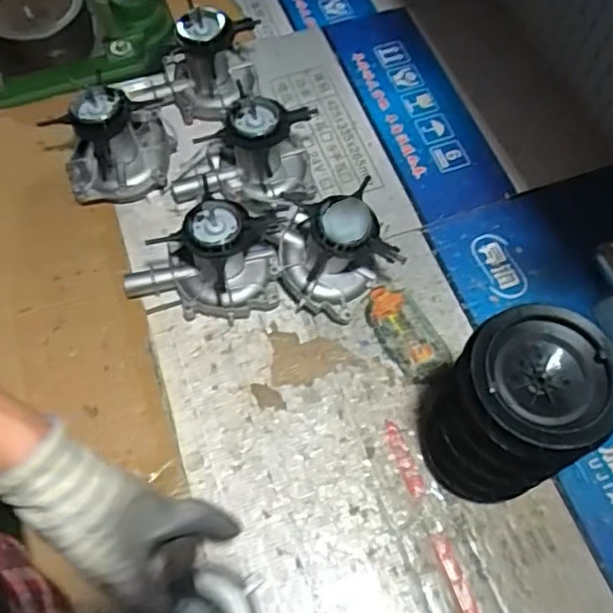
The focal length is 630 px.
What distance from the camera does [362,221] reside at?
0.582 meters

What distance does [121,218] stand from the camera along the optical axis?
71.8cm

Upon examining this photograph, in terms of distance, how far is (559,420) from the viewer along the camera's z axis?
406mm

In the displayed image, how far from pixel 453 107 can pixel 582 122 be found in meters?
0.158

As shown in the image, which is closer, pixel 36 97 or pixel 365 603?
pixel 365 603

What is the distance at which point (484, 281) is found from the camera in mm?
677

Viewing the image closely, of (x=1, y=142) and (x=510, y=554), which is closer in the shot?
(x=510, y=554)

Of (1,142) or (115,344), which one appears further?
(1,142)

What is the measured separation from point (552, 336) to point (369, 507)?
242mm

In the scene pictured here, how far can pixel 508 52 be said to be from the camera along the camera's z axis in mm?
841

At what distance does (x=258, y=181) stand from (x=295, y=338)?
18.4 cm

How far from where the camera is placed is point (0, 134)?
0.775 metres

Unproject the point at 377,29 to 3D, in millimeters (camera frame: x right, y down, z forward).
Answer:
(93, -363, 821)

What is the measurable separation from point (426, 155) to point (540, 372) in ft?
1.265

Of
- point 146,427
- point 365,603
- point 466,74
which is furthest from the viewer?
point 466,74

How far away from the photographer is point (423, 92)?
30.64 inches

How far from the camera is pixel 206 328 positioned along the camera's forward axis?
0.654m

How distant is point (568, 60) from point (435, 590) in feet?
2.064

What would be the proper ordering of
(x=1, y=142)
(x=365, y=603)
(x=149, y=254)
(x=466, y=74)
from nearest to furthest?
(x=365, y=603) < (x=149, y=254) < (x=1, y=142) < (x=466, y=74)

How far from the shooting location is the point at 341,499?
574mm

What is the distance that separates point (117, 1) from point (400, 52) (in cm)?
36.5

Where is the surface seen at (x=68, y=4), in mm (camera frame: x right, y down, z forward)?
(-300, -381, 791)

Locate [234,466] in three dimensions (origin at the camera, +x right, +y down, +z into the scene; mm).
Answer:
(-68, 150, 588)
